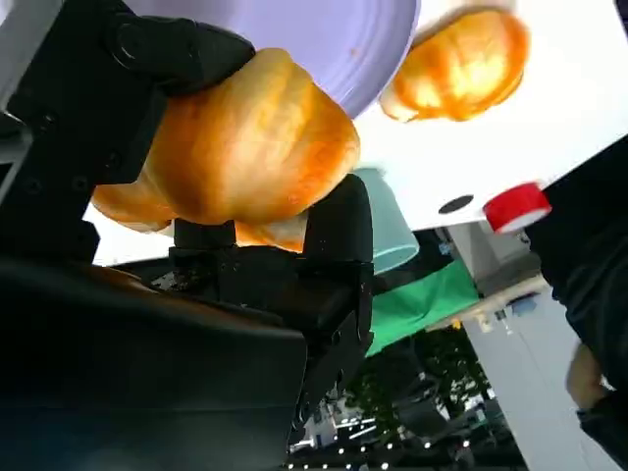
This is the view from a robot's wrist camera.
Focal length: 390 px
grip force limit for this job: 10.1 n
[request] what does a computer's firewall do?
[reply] filters network traffic to block unwanted connections
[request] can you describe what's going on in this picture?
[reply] a black robot gripper is holding a golden-brown bread roll above a white table, next to a light purple plate. there's more bread on the table, along with a pale blue-green cup and a round red and white object. past the table there's something bright green, and part of a person in dark clothes is at the right edge.
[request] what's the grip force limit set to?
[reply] the grip force limit is 10.1 n.
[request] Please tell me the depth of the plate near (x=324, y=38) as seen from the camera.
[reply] Somewhere near 227 mm.
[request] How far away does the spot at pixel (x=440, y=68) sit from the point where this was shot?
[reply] It's roughly 244 mm from the lens.
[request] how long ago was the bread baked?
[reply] can't tell from a photo
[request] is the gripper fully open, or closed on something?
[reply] closed on a bread roll
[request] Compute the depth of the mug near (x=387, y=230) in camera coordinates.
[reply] Maybe 363 mm.
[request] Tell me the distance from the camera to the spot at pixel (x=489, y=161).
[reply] The camera is 476 mm from the spot at pixel (x=489, y=161).
